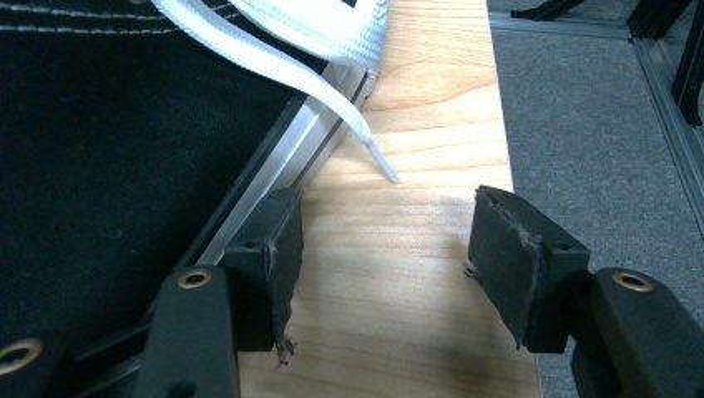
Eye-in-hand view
does the camera sit more than 0.43 m from pixel x=608, y=123
Return JSON. Answer: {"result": true}
Pixel x=185, y=252 is how far from the camera? [meters] Return JSON. Answer: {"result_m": 0.074}
How far apart are pixel x=410, y=93 and pixel x=256, y=113 in real space, point to point? [meters] Return JSON. Answer: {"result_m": 0.074}
Kindly provide the distance between pixel x=185, y=252 and pixel x=221, y=111. [meters] Return JSON. Answer: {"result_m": 0.033}
What's nearer the camera in this picture, pixel x=410, y=93 or pixel x=256, y=113? Return JSON. Answer: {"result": "pixel x=256, y=113"}
Which one's nearer, pixel x=455, y=40 or pixel x=221, y=111? Return JSON. Answer: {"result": "pixel x=221, y=111"}
